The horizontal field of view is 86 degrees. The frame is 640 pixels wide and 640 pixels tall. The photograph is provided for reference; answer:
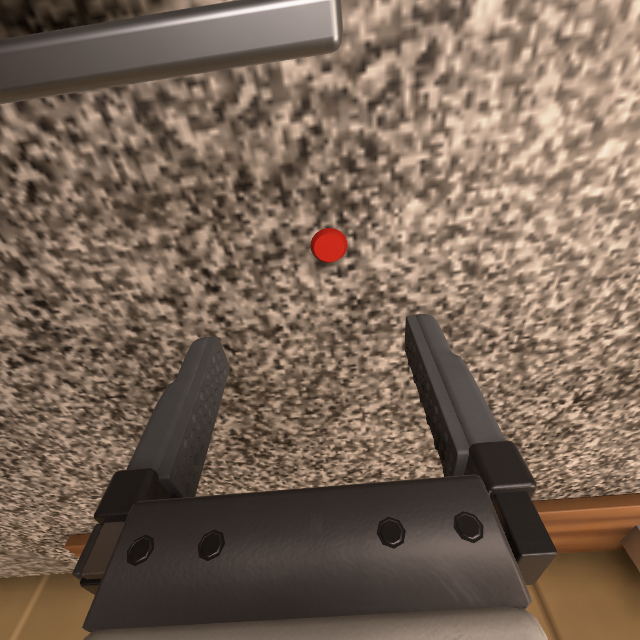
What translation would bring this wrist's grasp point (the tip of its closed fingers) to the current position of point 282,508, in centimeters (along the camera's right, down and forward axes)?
(-0.4, 2.7, -6.7)

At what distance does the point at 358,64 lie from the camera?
15.3 cm

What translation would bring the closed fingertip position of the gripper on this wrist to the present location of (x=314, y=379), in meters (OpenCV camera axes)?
(-0.002, 0.039, 0.143)

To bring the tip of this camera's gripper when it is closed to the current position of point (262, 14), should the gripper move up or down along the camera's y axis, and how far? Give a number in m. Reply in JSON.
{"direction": "up", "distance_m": 0.078}

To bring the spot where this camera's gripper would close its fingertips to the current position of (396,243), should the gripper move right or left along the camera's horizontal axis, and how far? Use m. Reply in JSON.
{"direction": "right", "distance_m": 0.048}

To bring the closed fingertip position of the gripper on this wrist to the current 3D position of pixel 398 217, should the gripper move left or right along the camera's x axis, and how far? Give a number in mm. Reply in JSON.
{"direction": "right", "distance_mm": 47}

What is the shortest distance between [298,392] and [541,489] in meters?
0.317

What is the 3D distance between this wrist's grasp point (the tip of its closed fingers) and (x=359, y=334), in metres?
0.120

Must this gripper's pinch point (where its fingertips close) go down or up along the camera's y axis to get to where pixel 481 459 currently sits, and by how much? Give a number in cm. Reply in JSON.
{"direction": "down", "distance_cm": 2.2}

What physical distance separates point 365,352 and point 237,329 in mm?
96

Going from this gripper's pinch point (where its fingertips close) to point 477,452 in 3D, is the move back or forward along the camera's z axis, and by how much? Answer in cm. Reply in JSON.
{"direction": "back", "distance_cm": 5.3}

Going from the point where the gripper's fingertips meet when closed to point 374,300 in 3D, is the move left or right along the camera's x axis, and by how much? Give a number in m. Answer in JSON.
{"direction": "right", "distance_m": 0.039}

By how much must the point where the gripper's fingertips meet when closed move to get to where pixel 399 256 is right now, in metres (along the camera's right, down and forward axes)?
(0.051, -0.048, 0.079)

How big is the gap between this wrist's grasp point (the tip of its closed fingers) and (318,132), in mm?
108

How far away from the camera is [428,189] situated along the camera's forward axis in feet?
0.609

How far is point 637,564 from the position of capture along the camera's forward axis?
0.415 metres

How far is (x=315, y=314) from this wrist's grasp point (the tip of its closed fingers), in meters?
0.105

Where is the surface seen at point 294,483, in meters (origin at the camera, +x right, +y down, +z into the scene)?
(-0.028, 0.177, 0.369)

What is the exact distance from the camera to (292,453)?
335 millimetres

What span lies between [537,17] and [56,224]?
258 millimetres
